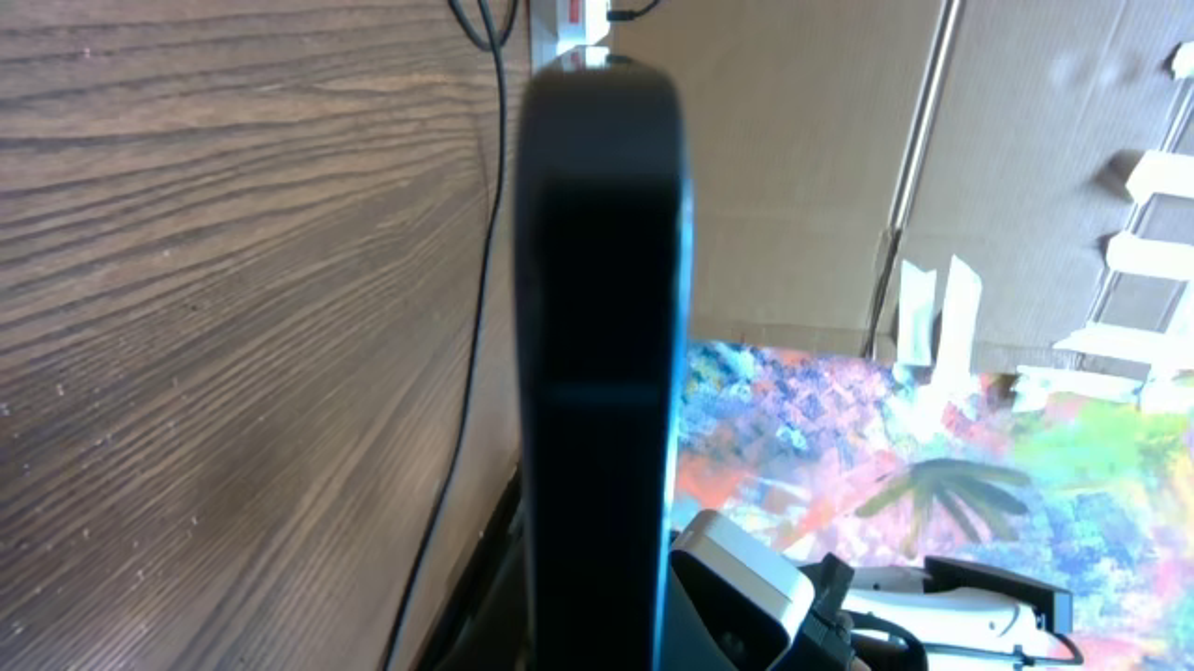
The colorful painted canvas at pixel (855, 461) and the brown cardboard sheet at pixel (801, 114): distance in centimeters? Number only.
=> 62.5
